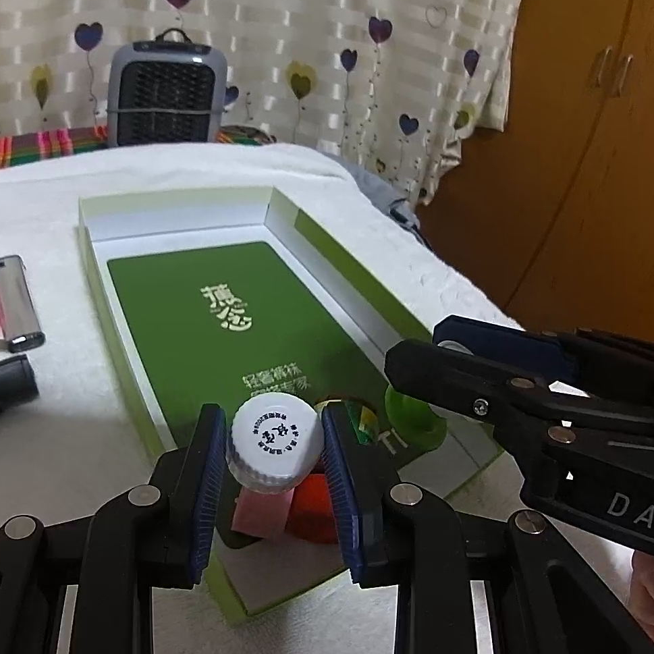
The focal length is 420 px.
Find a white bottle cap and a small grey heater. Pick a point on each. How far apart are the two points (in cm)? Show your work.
White bottle cap: pixel (276, 435), depth ≈ 10.5 cm
Small grey heater: pixel (167, 88), depth ≈ 35.4 cm
Offset in the image plane ≈ 26.5 cm
Depth offset = 35.4 − 10.5 = 24.9 cm
Total distance = √(offset in the image plane² + depth offset²) = √(26.5² + 24.9²) = 36.4 cm
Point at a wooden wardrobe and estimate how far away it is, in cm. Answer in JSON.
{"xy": [538, 210], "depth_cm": 77.0}
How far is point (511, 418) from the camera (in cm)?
8.9
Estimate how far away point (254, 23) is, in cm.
62.1
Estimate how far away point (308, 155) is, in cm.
43.1
